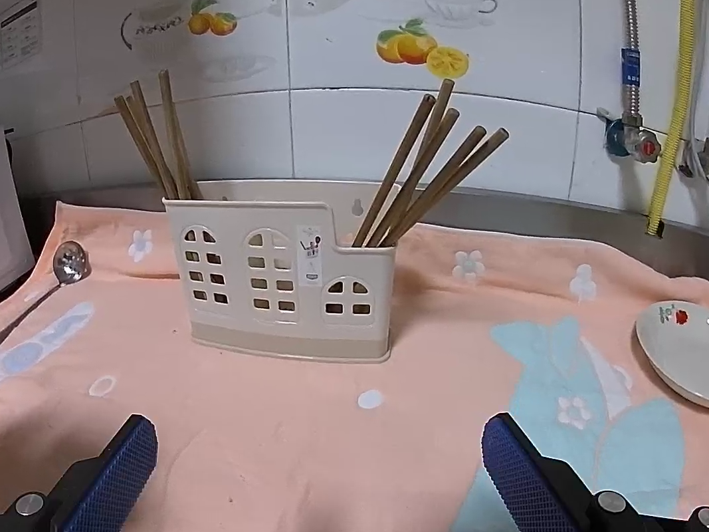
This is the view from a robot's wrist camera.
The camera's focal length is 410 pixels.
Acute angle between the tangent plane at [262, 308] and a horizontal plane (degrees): 89
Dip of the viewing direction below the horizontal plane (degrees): 25
